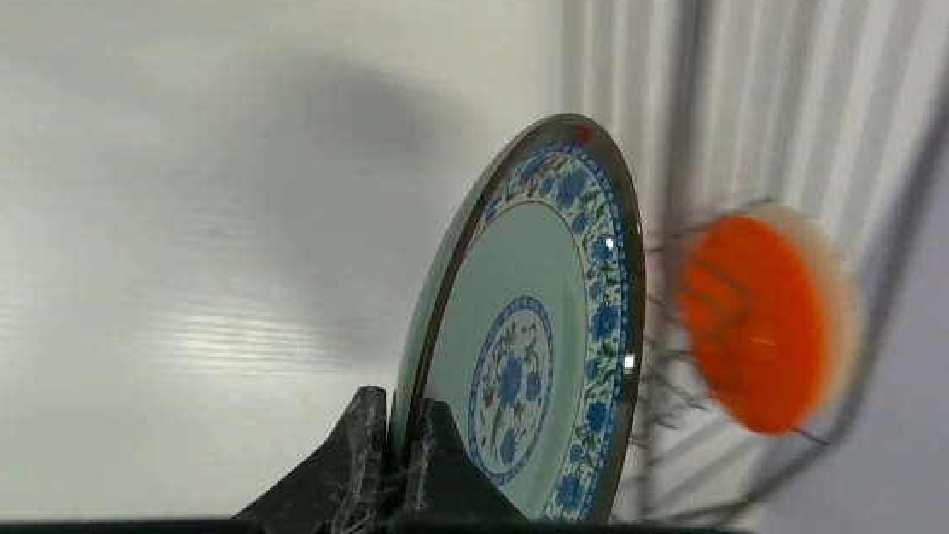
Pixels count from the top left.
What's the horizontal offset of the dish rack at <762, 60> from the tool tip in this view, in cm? Roughly 23.1cm to the right.
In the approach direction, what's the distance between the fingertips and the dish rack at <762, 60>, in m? About 0.360m, forward only.
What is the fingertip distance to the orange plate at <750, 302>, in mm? The gap is 344mm.
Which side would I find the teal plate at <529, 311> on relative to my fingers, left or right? Easy: right.
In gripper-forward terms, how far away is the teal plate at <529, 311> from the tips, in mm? Approximately 48mm.
